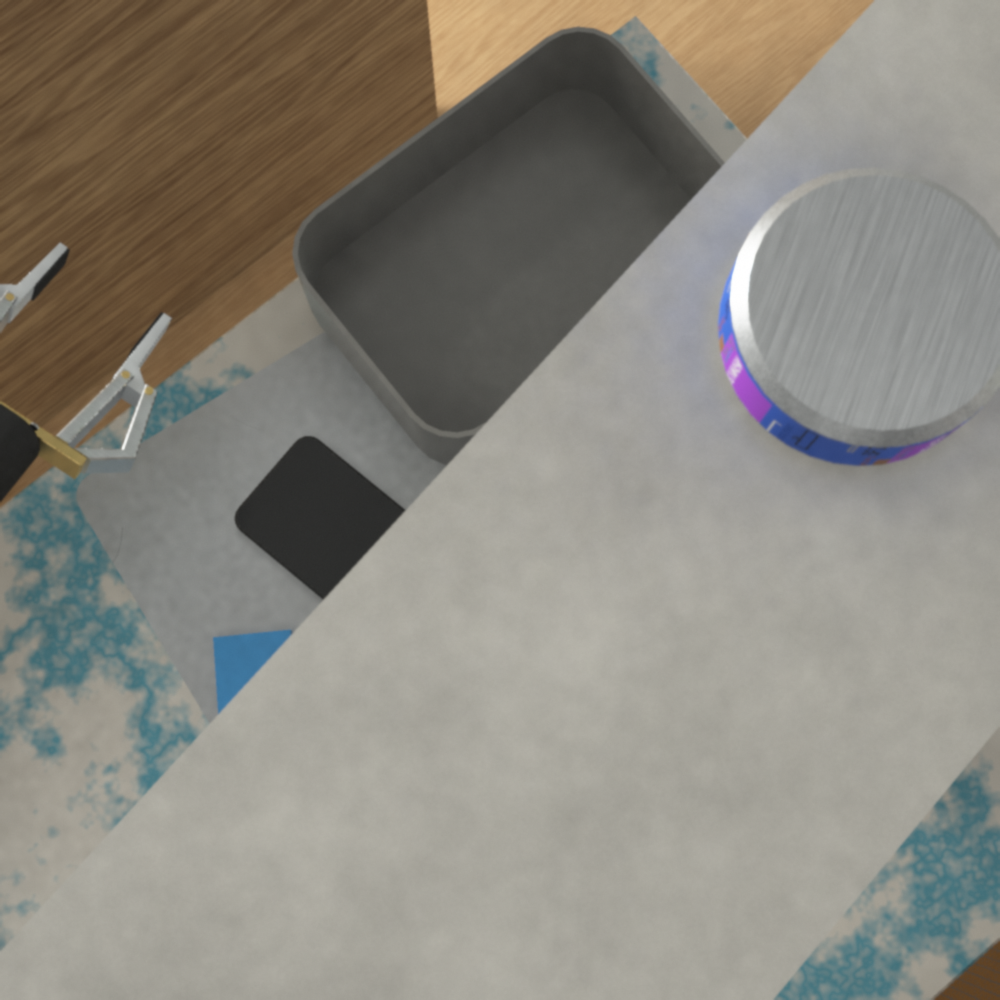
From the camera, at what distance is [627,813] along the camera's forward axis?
1.493 feet

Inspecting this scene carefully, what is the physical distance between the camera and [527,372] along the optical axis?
39.89 inches

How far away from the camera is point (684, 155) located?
993 mm

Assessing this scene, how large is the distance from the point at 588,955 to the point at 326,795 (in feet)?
0.29

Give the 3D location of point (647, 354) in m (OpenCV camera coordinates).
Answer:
(0.046, -0.045, 0.481)

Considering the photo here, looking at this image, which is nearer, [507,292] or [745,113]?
[507,292]

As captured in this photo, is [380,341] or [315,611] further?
[380,341]

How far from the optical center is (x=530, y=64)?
0.98 meters

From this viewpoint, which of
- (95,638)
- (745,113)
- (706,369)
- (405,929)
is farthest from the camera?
(745,113)

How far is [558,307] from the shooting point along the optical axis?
102.1cm

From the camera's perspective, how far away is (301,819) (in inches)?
17.90

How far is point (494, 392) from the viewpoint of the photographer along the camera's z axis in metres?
1.01

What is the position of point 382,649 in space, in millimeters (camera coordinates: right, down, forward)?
(-35, 45, 464)

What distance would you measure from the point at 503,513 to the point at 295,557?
0.53 m

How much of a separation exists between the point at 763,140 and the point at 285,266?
126.7cm

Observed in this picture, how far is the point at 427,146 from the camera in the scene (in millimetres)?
977

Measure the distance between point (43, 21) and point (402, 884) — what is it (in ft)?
2.72
